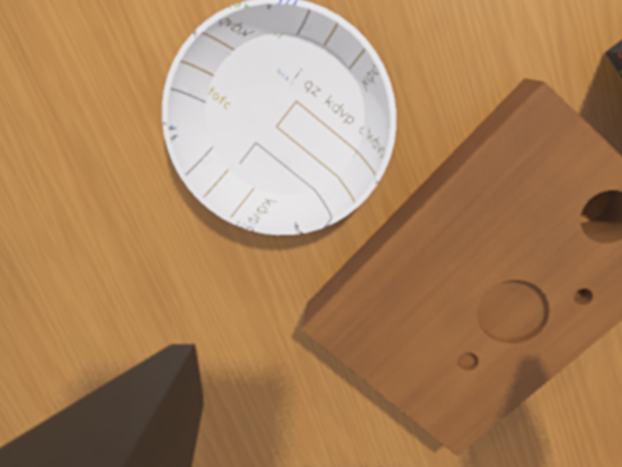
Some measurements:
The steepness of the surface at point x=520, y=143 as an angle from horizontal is 0 deg.
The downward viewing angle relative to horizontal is 71 deg.
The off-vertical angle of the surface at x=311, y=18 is 26 deg.
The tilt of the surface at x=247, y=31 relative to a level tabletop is 56 deg.
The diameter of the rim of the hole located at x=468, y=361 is 0.3 inches.
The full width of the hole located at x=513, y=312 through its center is 0.9 inches.
